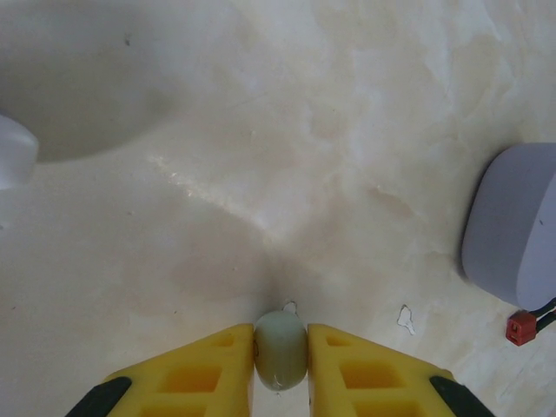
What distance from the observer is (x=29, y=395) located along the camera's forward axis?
0.073 m

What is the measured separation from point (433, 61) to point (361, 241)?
58mm

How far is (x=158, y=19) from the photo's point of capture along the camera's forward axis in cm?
6.6

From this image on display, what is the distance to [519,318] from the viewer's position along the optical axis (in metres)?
0.165

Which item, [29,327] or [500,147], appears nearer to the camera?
[29,327]

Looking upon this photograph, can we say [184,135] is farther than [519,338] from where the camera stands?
No

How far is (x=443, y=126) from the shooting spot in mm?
111

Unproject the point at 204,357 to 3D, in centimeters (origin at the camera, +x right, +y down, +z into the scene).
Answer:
(-1.6, 3.1, 7.2)

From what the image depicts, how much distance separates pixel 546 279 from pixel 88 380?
0.464ft

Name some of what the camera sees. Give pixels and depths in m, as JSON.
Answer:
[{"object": "mint bud", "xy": [280, 354], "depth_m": 0.084}]

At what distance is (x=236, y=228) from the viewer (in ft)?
0.281

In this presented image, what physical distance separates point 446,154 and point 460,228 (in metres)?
0.032

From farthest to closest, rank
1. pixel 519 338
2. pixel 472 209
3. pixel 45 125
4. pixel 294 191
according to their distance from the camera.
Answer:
pixel 519 338, pixel 472 209, pixel 294 191, pixel 45 125

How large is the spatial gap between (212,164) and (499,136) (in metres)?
0.110

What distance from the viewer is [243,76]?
77 mm

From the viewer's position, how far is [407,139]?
105mm

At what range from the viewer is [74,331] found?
0.074 meters

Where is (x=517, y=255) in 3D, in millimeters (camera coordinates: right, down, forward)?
(78, 14, 110)
